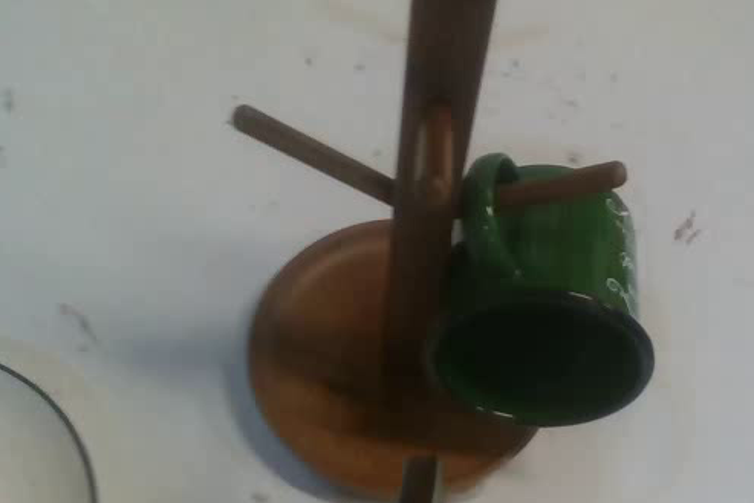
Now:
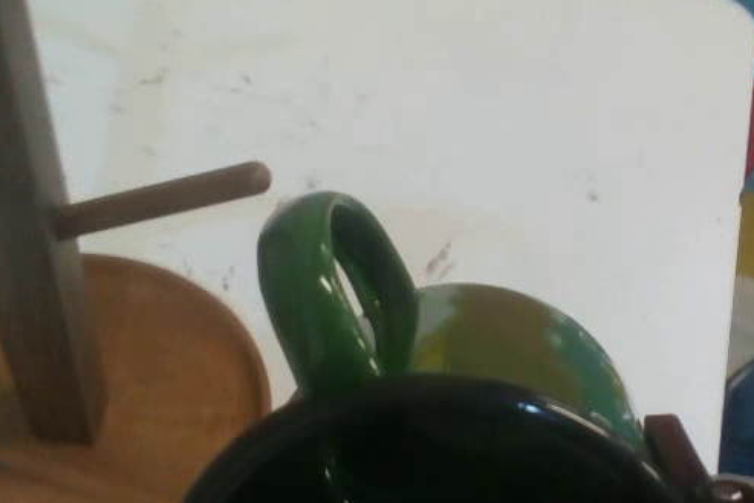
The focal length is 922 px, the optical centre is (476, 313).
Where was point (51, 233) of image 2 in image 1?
[454, 215]
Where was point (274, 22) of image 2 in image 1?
[534, 9]
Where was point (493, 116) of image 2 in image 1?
[730, 95]
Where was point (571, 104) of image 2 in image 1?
out of view
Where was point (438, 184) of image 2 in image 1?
[681, 159]
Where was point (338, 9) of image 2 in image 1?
out of view
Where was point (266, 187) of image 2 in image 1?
[622, 183]
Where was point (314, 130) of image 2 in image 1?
[572, 110]
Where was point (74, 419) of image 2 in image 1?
[416, 354]
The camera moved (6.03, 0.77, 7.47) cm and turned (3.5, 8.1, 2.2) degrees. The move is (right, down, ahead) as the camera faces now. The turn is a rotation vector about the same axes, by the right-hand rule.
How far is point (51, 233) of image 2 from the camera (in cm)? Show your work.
In image 1: (454, 215)
Lens distortion: small
With the camera's turn undone = (454, 215) rotated by (-3.5, -8.1, -2.2) degrees = (320, 274)
Shift in x = 320 - 51 = 269 px
Pixels from centre = 320 - 476 = -156 px
Depth = (focal length * move right - pixels from centre * move ahead) / shift = (922 * 6.03 - (-156) * 7.47) / 269 = (5559.66 - (-1165.32)) / 269 = 6724.98 / 269 = 25.0 cm
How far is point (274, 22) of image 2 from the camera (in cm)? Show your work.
In image 1: (534, 9)
Lens distortion: small
With the camera's turn undone = (534, 9) rotated by (-3.5, -8.1, -2.2) degrees = (393, 70)
Shift in x = 393 - 274 = 119 px
Pixels from centre = 393 - 476 = -83 px
Depth = (focal length * move right - pixels from centre * move ahead) / shift = (922 * 6.03 - (-83) * 7.47) / 119 = (5559.66 - (-620.01)) / 119 = 6179.67 / 119 = 51.9 cm
